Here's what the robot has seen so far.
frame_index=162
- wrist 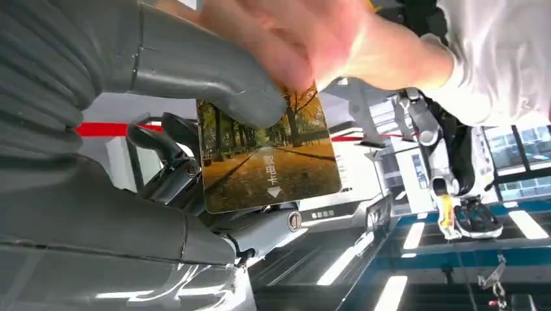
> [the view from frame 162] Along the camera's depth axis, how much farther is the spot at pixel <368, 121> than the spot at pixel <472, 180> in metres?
1.62 m.
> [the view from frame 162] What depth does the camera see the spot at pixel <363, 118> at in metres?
3.07 m.
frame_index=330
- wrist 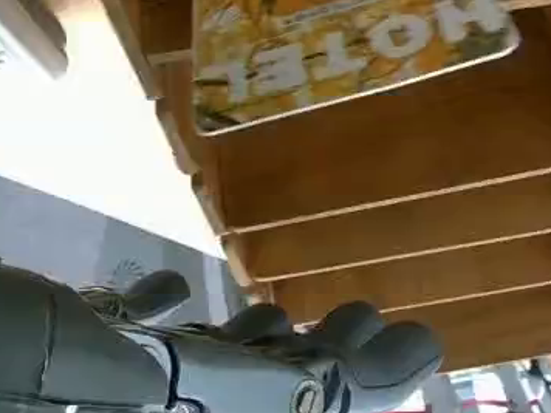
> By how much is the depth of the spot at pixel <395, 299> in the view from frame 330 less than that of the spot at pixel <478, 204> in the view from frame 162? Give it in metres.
1.37 m.
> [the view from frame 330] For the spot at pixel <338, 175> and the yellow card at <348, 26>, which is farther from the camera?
The spot at pixel <338, 175>.
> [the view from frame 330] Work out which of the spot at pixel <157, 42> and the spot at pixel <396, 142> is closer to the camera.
The spot at pixel <157, 42>.
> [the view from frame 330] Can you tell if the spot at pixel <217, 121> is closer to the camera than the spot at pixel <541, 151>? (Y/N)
Y.
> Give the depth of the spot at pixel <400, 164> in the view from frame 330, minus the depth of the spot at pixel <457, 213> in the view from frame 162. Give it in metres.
-1.39 m.
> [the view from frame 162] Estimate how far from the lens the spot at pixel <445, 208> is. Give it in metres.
1.55 m.
